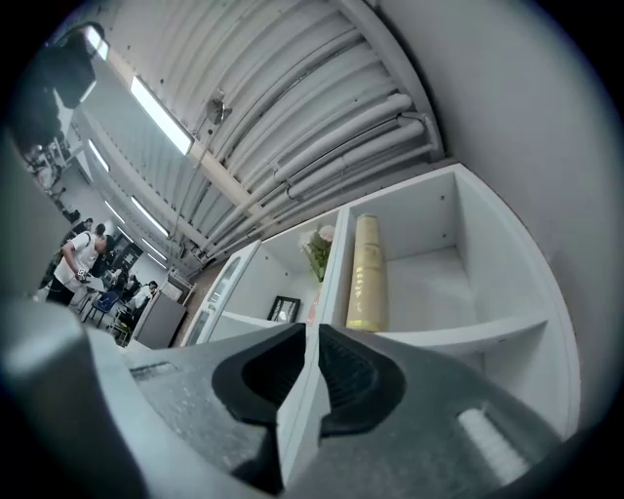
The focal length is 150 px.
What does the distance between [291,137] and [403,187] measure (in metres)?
1.250

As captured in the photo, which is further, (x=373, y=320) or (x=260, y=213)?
(x=260, y=213)

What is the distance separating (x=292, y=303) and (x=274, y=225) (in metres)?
1.098

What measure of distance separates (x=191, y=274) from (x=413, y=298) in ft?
17.446

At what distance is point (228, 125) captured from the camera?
109.7 cm

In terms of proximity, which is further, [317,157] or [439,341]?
[317,157]

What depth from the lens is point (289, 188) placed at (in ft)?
3.666

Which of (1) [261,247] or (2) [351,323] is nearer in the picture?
(2) [351,323]

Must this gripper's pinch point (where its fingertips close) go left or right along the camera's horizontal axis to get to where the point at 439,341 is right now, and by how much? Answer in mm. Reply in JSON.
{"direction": "right", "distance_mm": 129}

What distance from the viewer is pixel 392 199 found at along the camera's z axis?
12.39 inches

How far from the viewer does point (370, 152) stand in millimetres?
729

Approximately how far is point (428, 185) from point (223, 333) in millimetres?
709

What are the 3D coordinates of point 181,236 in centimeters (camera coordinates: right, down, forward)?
(-353.2, -33.8, 318.4)

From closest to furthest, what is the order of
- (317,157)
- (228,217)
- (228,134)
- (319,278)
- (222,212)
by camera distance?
1. (319,278)
2. (317,157)
3. (228,134)
4. (228,217)
5. (222,212)

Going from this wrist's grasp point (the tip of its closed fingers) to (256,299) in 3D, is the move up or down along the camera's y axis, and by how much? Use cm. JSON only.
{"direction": "down", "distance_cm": 15.0}

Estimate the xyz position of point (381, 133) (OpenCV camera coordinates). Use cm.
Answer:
(51.4, -87.4, 88.3)

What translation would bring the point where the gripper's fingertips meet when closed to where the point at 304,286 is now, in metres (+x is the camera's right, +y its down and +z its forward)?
(-0.031, 0.108, 0.518)

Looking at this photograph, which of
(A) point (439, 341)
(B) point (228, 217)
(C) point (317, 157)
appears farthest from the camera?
(B) point (228, 217)

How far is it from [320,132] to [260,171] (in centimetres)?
75.2

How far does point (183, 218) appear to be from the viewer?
2.573 m

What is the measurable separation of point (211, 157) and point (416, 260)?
2.075 meters

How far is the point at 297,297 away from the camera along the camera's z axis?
0.600 meters

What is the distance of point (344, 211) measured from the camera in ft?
1.200

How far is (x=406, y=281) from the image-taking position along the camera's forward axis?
390mm

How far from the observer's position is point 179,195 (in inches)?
81.40

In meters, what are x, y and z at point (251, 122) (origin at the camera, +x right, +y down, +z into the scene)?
(-0.587, -1.194, 1.074)

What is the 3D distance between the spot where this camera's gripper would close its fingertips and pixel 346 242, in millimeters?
210
